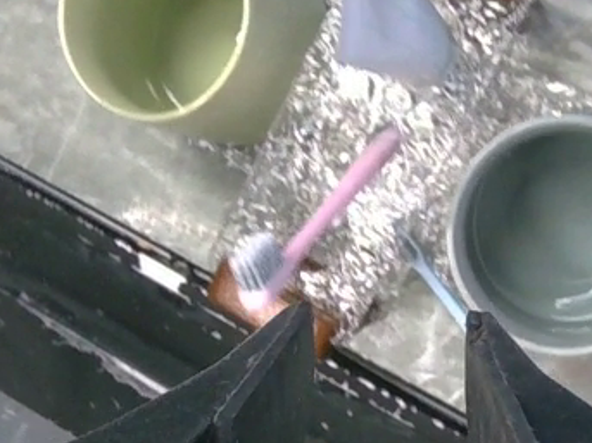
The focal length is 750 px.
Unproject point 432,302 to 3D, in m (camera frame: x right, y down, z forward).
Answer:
(0.071, 0.042, 0.381)

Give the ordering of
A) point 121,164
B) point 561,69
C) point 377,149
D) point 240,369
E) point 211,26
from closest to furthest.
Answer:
point 240,369 → point 377,149 → point 561,69 → point 211,26 → point 121,164

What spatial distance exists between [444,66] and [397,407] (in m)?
0.184

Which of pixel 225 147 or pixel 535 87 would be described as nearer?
pixel 535 87

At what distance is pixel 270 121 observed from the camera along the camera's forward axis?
36.7 cm

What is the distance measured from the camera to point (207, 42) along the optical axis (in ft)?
1.366

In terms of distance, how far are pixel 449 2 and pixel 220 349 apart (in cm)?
22.8

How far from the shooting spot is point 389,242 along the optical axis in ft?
1.047

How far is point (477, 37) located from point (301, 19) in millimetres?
88

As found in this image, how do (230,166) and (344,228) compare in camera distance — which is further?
(230,166)

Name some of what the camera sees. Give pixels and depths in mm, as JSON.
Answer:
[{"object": "pale toothpaste", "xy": [385, 7], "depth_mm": 237}, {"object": "green mug", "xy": [168, 11], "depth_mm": 409}, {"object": "pink toothbrush", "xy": [339, 204], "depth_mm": 279}, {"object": "grey mug", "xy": [568, 235], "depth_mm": 342}]

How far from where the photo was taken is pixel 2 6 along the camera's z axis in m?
0.466

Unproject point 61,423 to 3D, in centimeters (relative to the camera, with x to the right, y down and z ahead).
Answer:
(-13.5, 11.8, 46.2)

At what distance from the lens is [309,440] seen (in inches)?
16.08

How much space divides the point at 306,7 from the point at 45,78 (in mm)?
182

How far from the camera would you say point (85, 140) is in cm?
45.1

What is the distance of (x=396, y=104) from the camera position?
316 millimetres

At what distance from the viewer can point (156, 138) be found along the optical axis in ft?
1.425
